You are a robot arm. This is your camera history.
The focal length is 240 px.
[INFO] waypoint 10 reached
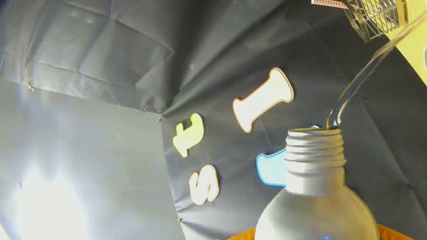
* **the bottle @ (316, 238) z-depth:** 7.8 centimetres
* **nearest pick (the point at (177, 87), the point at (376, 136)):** the point at (376, 136)
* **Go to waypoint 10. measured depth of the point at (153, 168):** 140.7 centimetres
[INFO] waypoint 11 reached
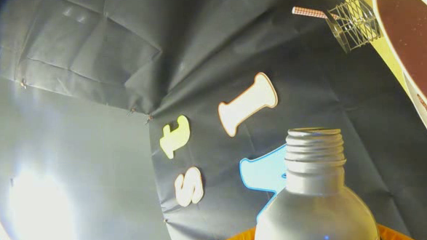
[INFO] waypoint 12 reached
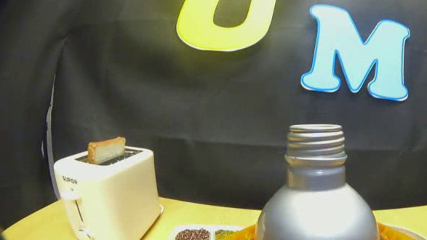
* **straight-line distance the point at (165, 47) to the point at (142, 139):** 27.5 centimetres
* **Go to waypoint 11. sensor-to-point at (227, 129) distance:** 93.1 centimetres
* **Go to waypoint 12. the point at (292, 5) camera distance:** 56.2 centimetres
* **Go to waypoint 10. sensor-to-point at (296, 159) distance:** 9.6 centimetres
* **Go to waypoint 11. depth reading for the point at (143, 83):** 123.4 centimetres
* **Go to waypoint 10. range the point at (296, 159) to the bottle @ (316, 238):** 4.0 centimetres
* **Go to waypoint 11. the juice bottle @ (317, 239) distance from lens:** 7.8 centimetres
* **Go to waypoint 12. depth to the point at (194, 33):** 60.5 centimetres
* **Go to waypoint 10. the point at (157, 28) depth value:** 93.1 centimetres
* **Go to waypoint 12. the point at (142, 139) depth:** 62.8 centimetres
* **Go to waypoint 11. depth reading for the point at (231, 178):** 84.4 centimetres
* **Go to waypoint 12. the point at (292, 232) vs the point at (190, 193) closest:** the point at (292, 232)
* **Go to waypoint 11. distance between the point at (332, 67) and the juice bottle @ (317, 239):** 70.1 centimetres
